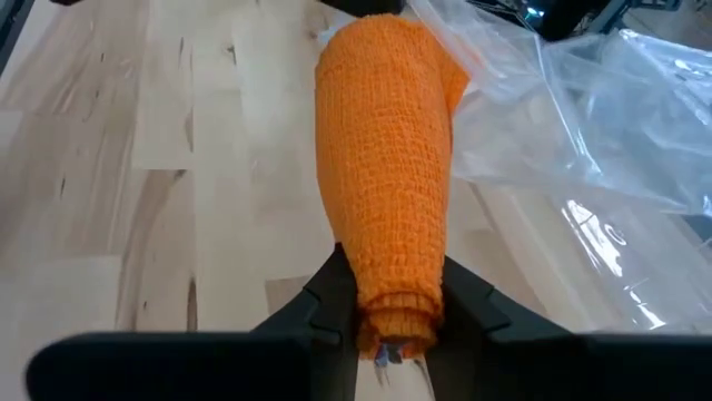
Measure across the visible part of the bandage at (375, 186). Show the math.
Actual size ≈ 3.7 cm
Edges: (319, 180), (448, 194)
Size in the image = sqrt((448 - 319)^2 + (194 - 180)^2) = 130 px
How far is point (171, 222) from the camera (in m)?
0.257
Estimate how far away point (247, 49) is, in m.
0.409
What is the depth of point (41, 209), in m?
0.234
